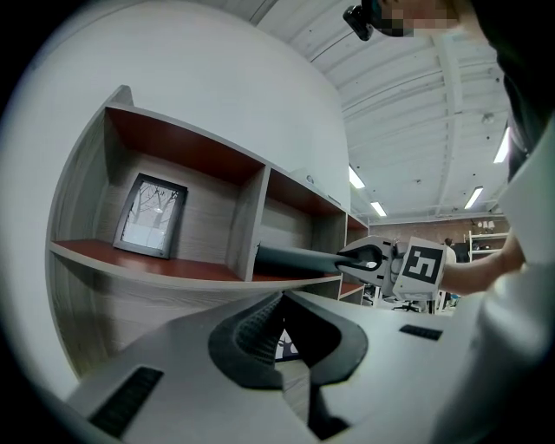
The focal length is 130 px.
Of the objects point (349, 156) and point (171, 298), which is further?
point (349, 156)

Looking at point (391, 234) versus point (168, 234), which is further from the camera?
point (391, 234)

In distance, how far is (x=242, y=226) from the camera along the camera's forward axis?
0.809 feet

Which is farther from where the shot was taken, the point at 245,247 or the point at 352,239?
the point at 352,239

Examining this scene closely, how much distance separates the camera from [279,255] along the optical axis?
0.234 meters

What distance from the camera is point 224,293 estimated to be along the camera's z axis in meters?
0.284

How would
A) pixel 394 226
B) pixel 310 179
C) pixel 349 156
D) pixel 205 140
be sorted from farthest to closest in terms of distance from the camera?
1. pixel 394 226
2. pixel 349 156
3. pixel 310 179
4. pixel 205 140

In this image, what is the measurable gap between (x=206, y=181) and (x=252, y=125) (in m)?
0.248

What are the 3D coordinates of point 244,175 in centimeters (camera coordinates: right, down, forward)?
(-7.8, -10.9, 27.2)

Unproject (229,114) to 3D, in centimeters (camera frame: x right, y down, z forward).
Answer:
(-15.0, -33.1, 31.0)

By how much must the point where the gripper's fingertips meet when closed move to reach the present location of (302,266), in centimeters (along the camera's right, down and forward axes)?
(4.1, 3.6, 16.4)

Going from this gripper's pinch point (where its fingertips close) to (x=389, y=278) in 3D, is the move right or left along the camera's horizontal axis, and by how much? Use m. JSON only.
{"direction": "right", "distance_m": 0.182}

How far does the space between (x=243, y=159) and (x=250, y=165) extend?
0.018 metres

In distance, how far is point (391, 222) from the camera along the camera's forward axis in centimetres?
393.6

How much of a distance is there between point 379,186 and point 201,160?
3.613 meters

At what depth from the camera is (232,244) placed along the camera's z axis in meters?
0.270

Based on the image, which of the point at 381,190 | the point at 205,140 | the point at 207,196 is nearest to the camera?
the point at 205,140

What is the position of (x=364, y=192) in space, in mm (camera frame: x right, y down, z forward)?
(2237, -878, 3054)

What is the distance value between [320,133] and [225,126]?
0.512 m

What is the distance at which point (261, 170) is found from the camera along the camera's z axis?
235mm

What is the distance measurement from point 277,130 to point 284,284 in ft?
1.613

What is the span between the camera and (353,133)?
62.12 inches

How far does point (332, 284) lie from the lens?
38.3cm

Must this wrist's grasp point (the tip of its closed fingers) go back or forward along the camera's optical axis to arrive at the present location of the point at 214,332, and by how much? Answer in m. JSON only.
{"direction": "back", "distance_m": 0.063}

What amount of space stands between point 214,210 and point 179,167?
5.06 inches

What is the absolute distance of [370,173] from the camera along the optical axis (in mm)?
2346

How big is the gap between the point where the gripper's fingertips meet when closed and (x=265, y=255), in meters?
0.128
